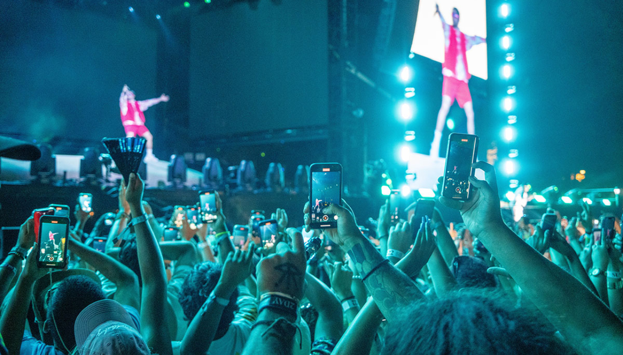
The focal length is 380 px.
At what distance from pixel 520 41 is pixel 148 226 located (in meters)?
14.0

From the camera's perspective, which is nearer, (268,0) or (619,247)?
(619,247)

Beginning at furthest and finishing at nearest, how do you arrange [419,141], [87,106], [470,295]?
1. [87,106]
2. [419,141]
3. [470,295]

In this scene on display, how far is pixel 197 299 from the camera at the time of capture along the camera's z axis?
198 centimetres

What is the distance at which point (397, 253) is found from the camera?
5.98ft

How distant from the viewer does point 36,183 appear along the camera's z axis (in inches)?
298

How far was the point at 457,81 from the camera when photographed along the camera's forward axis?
10.9m

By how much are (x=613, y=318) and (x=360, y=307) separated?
4.46ft

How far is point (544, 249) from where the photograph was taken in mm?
2578

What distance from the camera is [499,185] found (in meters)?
11.8

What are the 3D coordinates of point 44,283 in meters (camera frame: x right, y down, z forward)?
(-1.39, 0.55, 1.98)

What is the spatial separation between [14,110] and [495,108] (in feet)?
48.2

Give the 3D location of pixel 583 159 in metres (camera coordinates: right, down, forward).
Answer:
(9.20, -0.62, 12.90)

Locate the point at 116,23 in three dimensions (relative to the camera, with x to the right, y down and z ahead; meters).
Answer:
(-6.76, -5.33, 13.19)

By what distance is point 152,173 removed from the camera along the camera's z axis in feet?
44.4

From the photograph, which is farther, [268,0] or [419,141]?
[268,0]

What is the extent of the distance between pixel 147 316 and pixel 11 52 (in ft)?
43.4

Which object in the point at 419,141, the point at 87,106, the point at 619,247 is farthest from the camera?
the point at 87,106

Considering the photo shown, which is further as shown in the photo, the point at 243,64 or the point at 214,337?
the point at 243,64

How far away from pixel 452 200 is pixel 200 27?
49.5 feet

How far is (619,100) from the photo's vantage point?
1197cm

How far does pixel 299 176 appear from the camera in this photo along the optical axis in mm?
10500

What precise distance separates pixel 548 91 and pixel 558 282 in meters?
14.1
